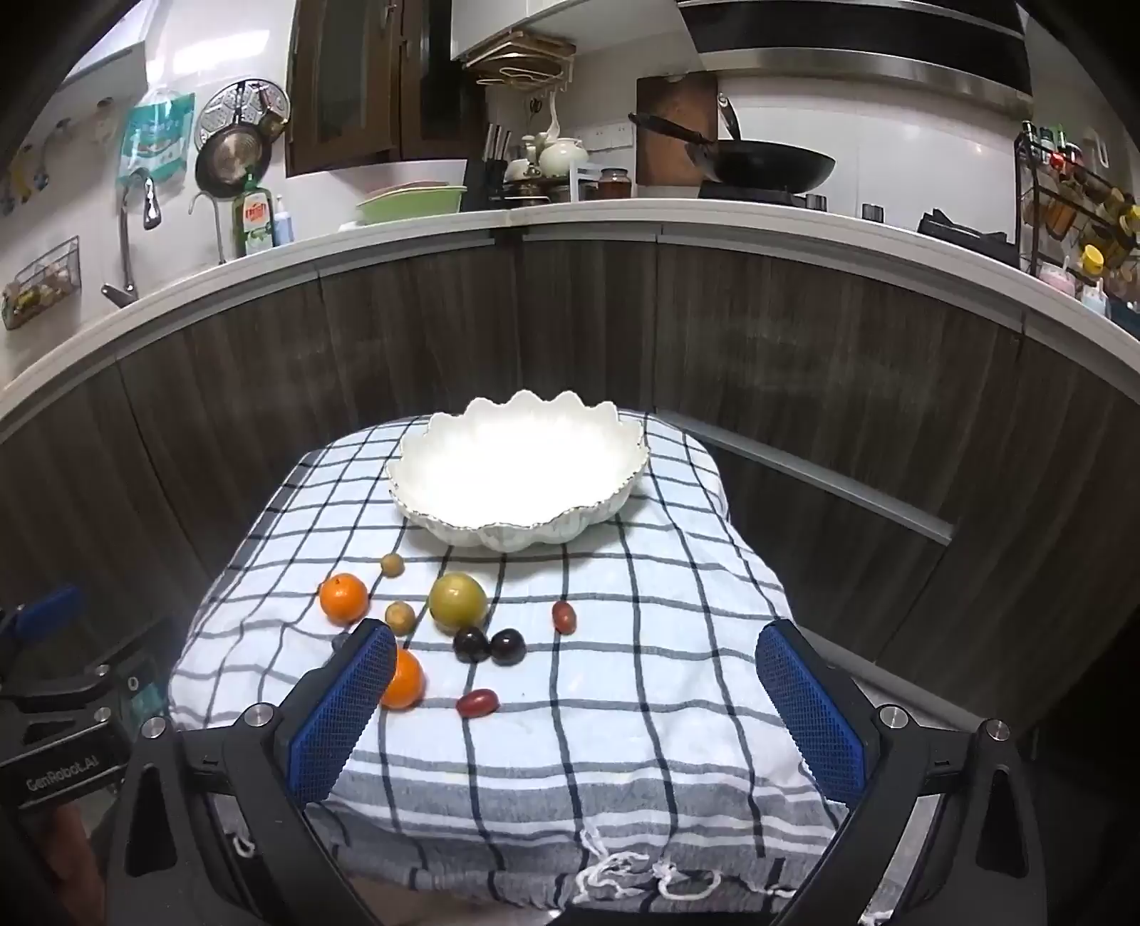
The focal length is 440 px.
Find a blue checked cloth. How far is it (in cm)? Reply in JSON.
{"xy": [635, 760], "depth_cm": 24.3}
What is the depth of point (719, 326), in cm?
64.9
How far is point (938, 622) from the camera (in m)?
0.542
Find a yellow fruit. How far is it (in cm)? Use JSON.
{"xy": [457, 602], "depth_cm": 32.6}
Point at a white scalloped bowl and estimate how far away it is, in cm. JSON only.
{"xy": [528, 471], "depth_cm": 54.5}
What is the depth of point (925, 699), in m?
0.595
